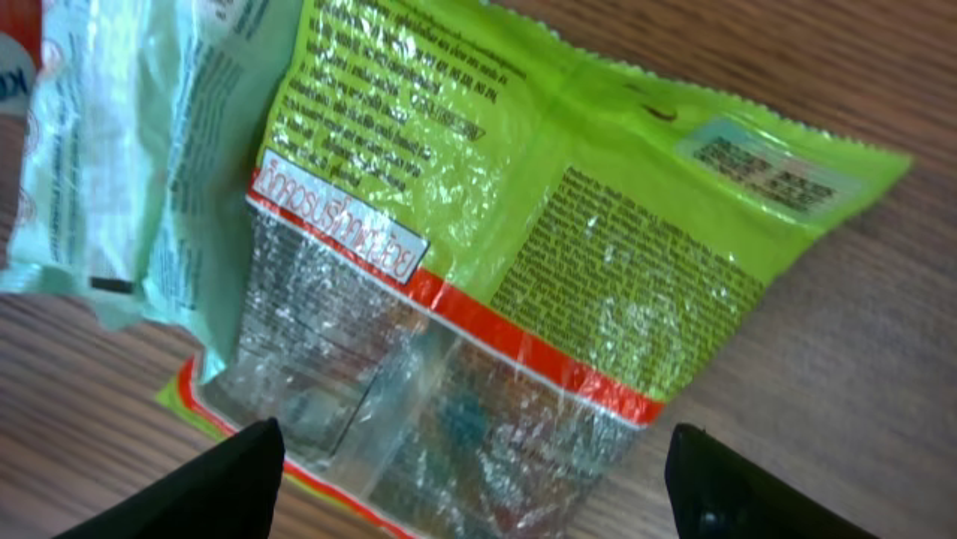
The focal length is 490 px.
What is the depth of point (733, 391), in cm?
14.4
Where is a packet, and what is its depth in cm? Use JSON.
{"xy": [157, 81], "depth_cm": 11.2}
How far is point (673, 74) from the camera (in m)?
0.127
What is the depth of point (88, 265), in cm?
13.2
